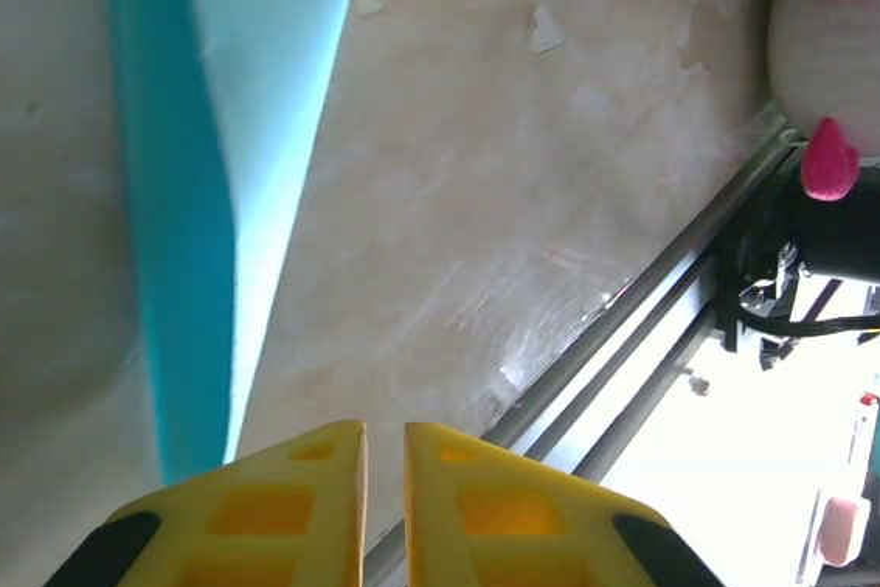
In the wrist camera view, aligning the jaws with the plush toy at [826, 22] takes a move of 18 cm right and 4 cm up.
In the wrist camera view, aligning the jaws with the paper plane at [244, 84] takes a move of 2 cm left and 5 cm up.
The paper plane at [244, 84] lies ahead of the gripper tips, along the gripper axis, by 4 cm.
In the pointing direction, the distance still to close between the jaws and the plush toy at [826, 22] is 19 cm.
